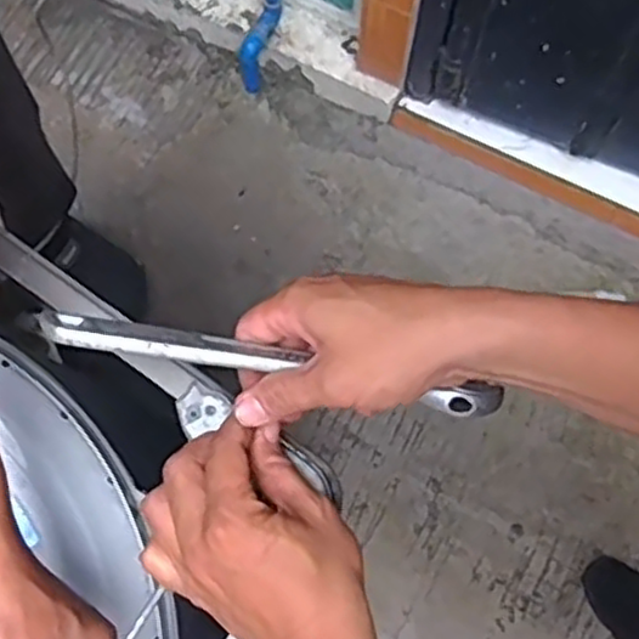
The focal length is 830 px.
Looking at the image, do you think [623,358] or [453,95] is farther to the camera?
[453,95]

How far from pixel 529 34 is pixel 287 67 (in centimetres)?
43.1

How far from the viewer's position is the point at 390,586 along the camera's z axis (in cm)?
120.8

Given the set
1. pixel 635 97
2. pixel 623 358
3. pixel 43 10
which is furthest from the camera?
pixel 43 10

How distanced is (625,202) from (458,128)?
0.284 m

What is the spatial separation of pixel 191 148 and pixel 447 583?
810mm

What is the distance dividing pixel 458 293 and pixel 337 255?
949 millimetres

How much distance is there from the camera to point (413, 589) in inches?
47.54

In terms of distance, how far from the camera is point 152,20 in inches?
57.09

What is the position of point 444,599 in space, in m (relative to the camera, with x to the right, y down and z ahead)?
(0.180, 0.406, 1.204)

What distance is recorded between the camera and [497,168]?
134.5 centimetres

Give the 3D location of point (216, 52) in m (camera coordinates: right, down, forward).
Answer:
(-0.180, -0.465, 1.441)

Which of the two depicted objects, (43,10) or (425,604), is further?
(43,10)

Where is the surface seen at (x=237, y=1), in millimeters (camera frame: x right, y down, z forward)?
(-138, -534, 1391)

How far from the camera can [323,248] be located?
4.432 ft

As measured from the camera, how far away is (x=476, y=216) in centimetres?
137.0

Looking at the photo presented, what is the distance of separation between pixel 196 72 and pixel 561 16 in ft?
2.101

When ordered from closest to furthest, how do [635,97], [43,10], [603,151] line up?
[635,97] → [603,151] → [43,10]

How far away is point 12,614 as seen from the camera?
40.2 cm

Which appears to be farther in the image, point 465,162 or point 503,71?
point 465,162

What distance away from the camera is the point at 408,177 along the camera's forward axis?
4.541 feet

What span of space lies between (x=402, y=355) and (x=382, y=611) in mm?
900

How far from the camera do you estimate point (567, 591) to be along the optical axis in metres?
1.201
